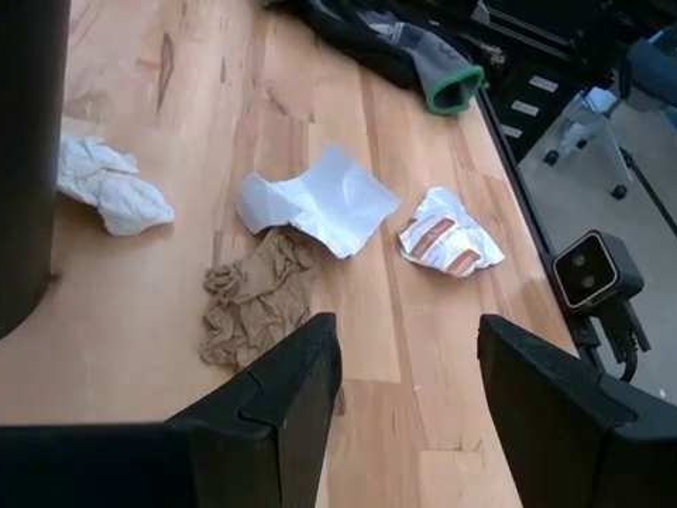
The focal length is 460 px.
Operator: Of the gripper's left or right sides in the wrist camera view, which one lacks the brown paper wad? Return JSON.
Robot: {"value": "right"}
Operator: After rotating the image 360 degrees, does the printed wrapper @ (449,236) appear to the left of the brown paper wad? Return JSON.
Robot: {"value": "no"}
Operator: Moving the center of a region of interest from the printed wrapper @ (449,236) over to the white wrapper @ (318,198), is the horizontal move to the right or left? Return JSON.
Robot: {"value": "left"}
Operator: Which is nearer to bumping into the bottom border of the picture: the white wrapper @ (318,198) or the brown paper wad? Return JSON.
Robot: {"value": "the brown paper wad"}
